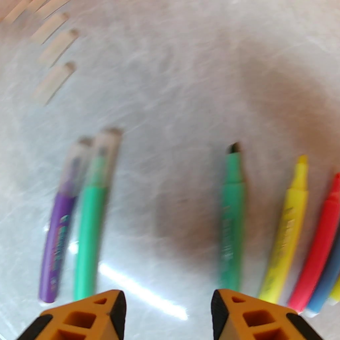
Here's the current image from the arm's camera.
Prompt: At what distance from the camera does pixel [270, 117] appear? (Unit: inches)
Response: Approx. 6.1 inches

Prompt: Determine the distance from the uncapped green marker at [231, 215] to pixel [299, 46]. (Unit: inches)
Response: Approx. 7.0 inches

Prompt: How far into the scene is the uncapped green marker at [231, 215], counting from the camera? (Unit: inches)
Response: Approx. 5.5 inches

Prompt: Compute the depth of pixel [197, 200] in camera coordinates. (Unit: inches)
Response: Approx. 5.9 inches

Prompt: Camera-wise, pixel [299, 46] or pixel [308, 277], which is closer?
Response: Pixel [308, 277]

Prompt: Estimate the true distance between pixel [24, 278] and pixel [15, 171]. (Unit: inches)
Response: Approx. 3.8 inches

Prompt: How far away does pixel [280, 62] sit from the point where this was shot? (Unit: inches)
Response: Approx. 6.3 inches

Prompt: Give the depth of pixel [15, 171] relative to the camera. (Unit: inches)
Response: Approx. 6.0 inches

